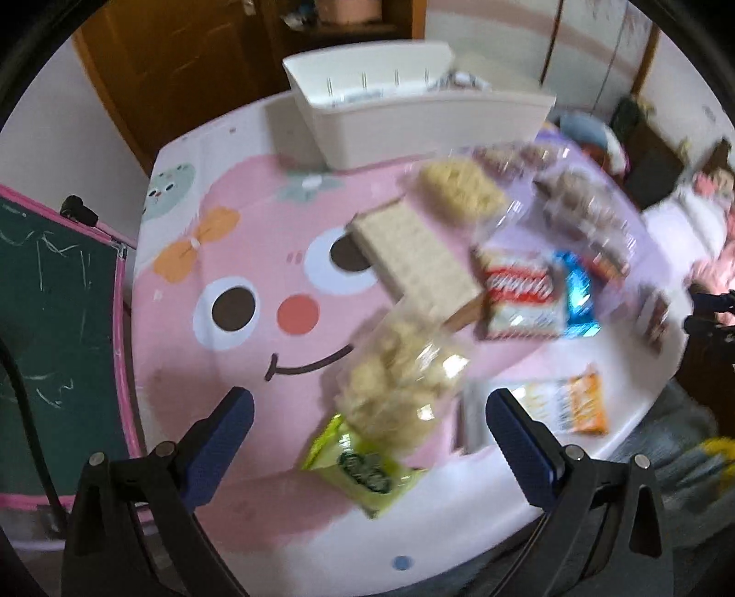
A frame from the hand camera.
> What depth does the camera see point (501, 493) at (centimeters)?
15 centimeters
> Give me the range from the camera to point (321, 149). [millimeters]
255 millimeters
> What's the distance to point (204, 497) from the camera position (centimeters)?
6 centimeters
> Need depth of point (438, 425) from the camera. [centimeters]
18 centimeters
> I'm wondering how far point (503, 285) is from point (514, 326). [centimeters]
3 centimeters
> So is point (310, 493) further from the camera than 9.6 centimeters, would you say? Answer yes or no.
yes
